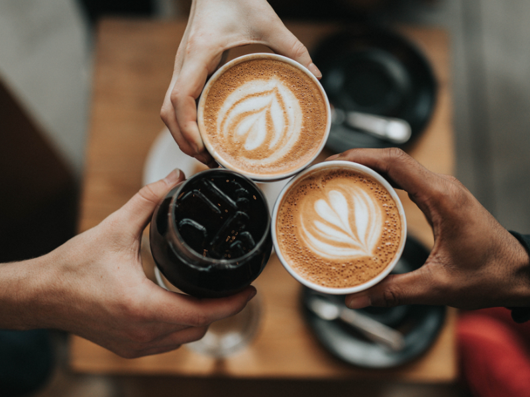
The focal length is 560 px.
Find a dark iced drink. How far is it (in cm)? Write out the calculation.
Location: (212, 233)
Edge pixels: (185, 292), (240, 175)
Size in pixels = sqrt((240 - 185)^2 + (292 - 175)^2) = 129 px
Real size ≈ 8.6 cm
Depth = focal length * real size / size in pixels = 560 * 8.6 / 129 = 37.3 cm
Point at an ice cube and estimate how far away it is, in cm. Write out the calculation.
Location: (227, 234)
Edge pixels: (211, 255), (244, 212)
Size in pixels = sqrt((244 - 211)^2 + (255 - 212)^2) = 54 px
Real size ≈ 3.6 cm
Depth = focal length * real size / size in pixels = 560 * 3.6 / 54 = 37.3 cm
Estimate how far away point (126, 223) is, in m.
0.41
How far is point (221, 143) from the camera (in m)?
0.42
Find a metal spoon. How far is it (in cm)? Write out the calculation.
Location: (357, 322)
Edge pixels: (308, 300), (404, 344)
Size in pixels = sqrt((404 - 308)^2 + (344 - 300)^2) = 106 px
Real size ≈ 10.9 cm
Depth = focal length * real size / size in pixels = 560 * 10.9 / 106 = 57.6 cm
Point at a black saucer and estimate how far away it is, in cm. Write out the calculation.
Location: (395, 318)
Edge pixels: (326, 349), (444, 306)
Size in pixels = sqrt((444 - 326)^2 + (349 - 306)^2) = 126 px
Real size ≈ 12.7 cm
Depth = focal length * real size / size in pixels = 560 * 12.7 / 126 = 56.4 cm
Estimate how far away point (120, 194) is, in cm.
58.2
